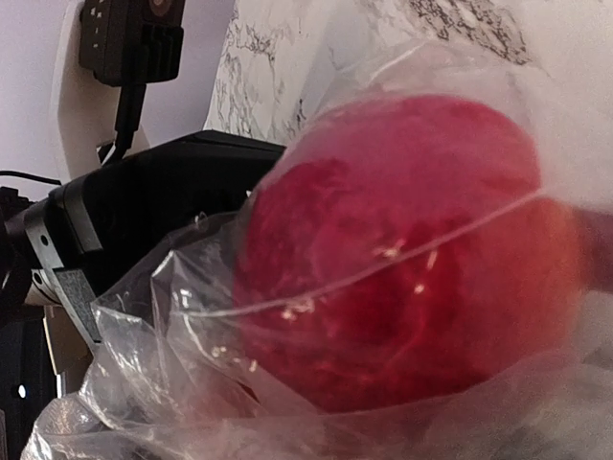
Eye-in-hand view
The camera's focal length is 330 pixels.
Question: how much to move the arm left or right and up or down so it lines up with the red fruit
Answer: Right: 16 millimeters, then up: 69 millimeters

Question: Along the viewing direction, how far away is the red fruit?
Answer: About 63 millimeters

